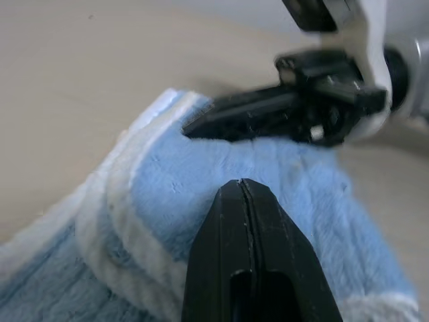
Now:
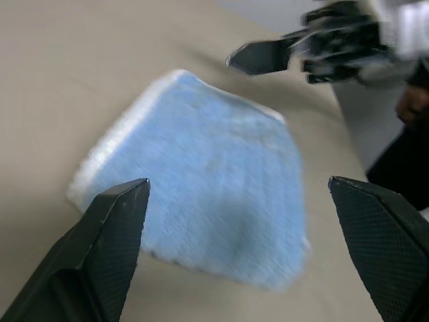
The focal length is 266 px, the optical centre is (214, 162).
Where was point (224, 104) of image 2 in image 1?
hidden
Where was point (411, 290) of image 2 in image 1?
on the gripper
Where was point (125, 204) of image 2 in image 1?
on the gripper
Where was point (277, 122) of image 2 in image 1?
hidden
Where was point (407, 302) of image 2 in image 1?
on the gripper
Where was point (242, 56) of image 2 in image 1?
moved
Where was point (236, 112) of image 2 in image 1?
hidden
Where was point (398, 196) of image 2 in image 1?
on the gripper
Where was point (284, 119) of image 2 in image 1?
hidden
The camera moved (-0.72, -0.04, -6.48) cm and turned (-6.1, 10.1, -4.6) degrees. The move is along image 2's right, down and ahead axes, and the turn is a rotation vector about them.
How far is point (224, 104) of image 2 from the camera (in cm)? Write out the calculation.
In image 1: hidden, so can't triangulate
Estimated depth ≈ 26.4 cm
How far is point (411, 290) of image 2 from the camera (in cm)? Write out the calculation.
In image 1: it moves with the camera, so can't triangulate
Estimated depth ≈ 6.1 cm
